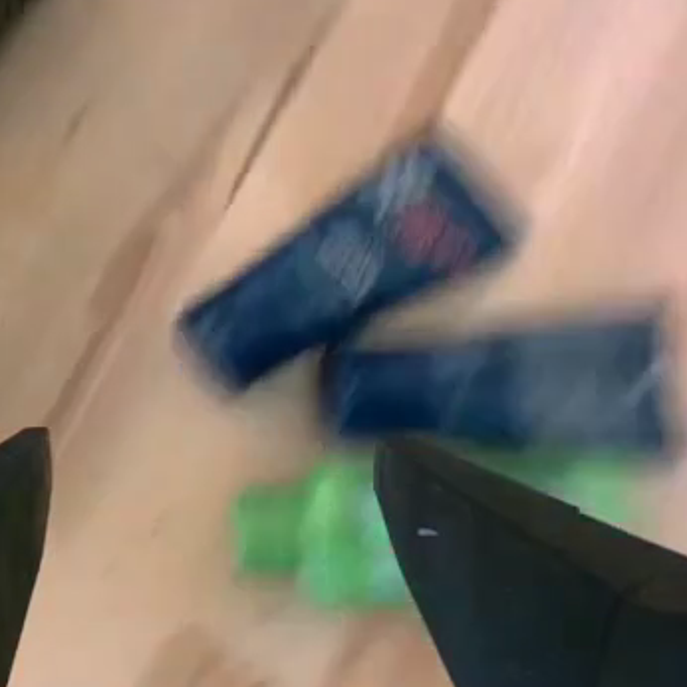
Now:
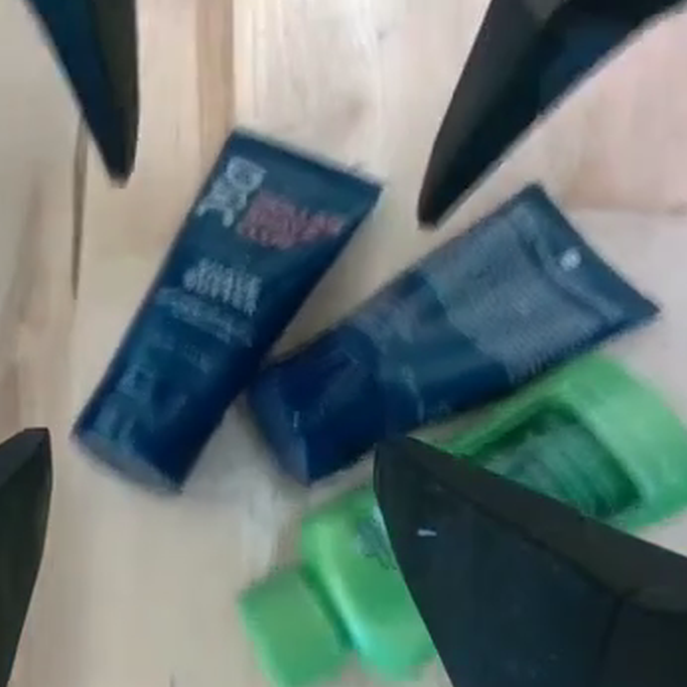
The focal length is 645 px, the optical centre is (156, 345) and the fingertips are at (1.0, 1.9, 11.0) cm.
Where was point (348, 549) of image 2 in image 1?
[341, 499]
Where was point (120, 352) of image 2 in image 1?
[239, 276]
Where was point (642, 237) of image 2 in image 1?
out of view
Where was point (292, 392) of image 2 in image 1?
[362, 363]
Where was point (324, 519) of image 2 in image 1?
[337, 466]
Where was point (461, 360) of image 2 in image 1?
[503, 405]
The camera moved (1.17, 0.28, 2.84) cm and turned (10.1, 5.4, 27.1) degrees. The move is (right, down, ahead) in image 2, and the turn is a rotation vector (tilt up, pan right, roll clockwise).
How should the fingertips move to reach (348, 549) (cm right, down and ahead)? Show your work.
Match in image 1: (341, 499)
Lens distortion: small
With the camera's turn undone = (341, 499) rotated by (-10.1, -5.4, -27.1) degrees = (363, 523)
Shift in y = 523 - 549 = -26 px
Pixels from centre = 523 - 345 = 178 px
Depth = (focal length * move down - pixels from centre * move ahead) / shift = (645 * 0.28 - 178 * 2.84) / (-26) = (180.6 - 505.52) / (-26) = -324.92 / (-26) = 12.5 cm
Right of the camera = (x - centre x) * depth / focal length = (348 - 156) * 12.5 / 645 = 3.7 cm
Down from the camera = (y - centre y) * depth / focal length = (549 - 345) * 12.5 / 645 = 4.0 cm
Offset = (right, down, depth) - fingertips = (3.7, 4.0, 12.5) - (1.0, 1.9, 11.0) = (2.7, 2.1, 1.5) cm
Would the fingertips close on that exact spot? no
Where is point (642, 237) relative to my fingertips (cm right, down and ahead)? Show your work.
Match in image 1: out of view, so can't triangulate
Estimated depth ~ 16.9 cm
Right of the camera ~ 12.9 cm
Down from the camera ~ -2.9 cm
Offset = (right, down, depth) - fingertips = (12.9, -2.9, 16.9) - (1.0, 1.9, 11.0) = (11.9, -4.8, 5.9) cm
Would the fingertips close on that exact spot? no
